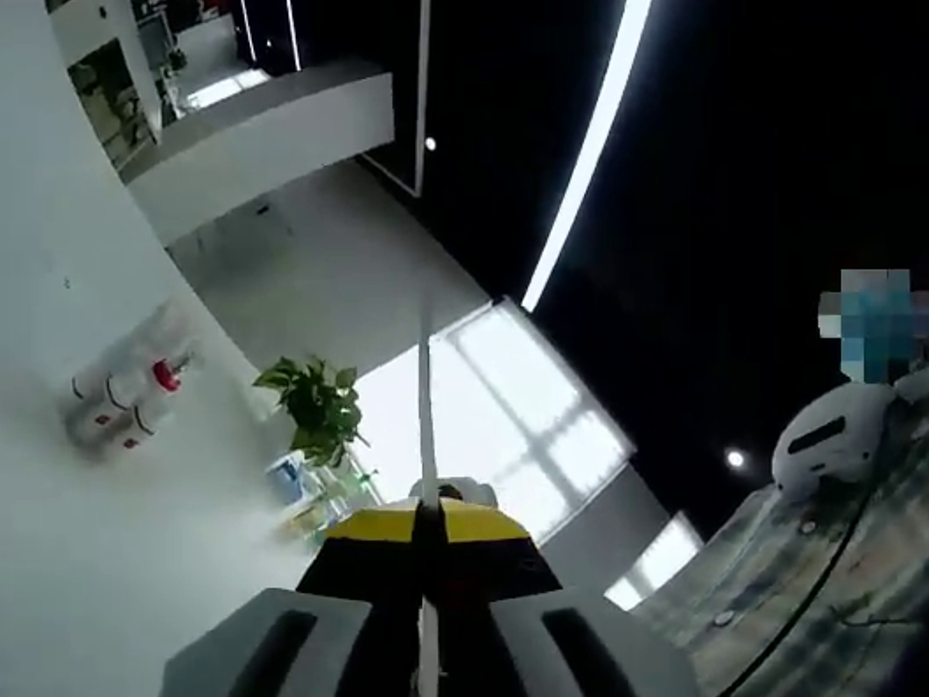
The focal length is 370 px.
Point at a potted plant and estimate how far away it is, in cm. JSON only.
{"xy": [315, 393], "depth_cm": 108.8}
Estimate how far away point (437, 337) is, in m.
2.89
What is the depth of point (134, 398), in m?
0.28
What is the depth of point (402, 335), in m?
2.87
